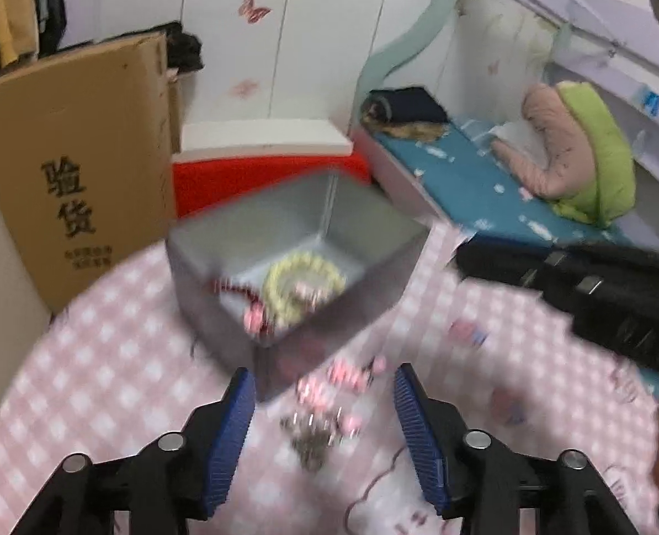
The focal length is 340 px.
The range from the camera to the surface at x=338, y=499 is 14.8 cm.
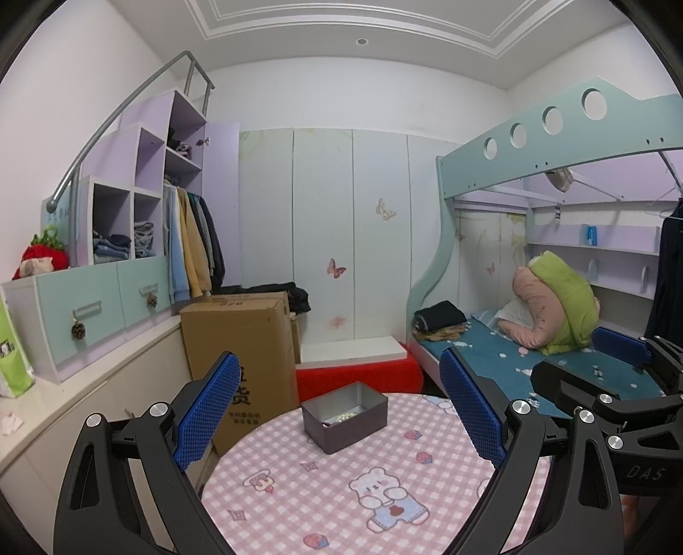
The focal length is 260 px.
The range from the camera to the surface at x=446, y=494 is 27.4 cm.
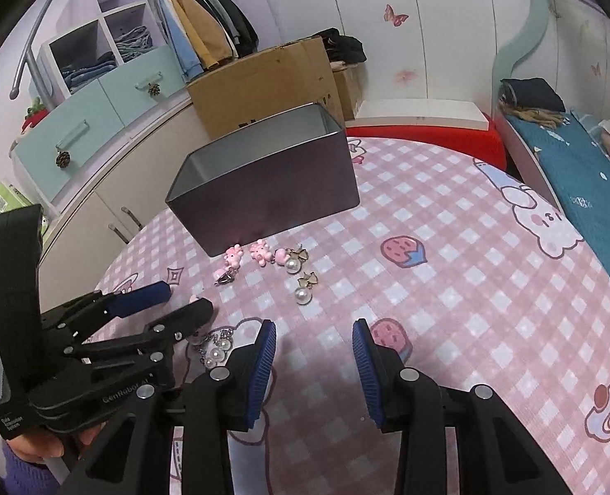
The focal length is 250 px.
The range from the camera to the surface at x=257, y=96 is 71.1 cm.
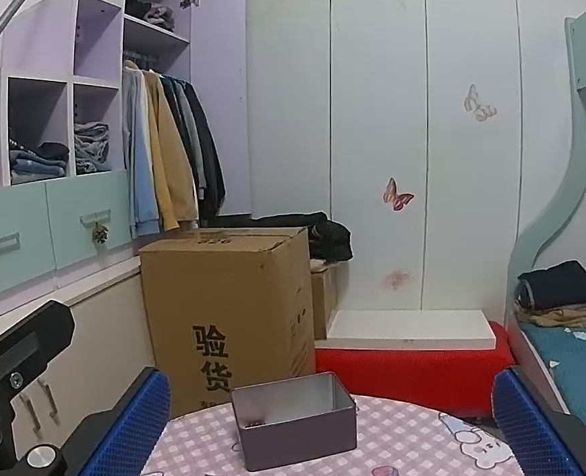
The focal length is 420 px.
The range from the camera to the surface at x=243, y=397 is 52.6 cm.
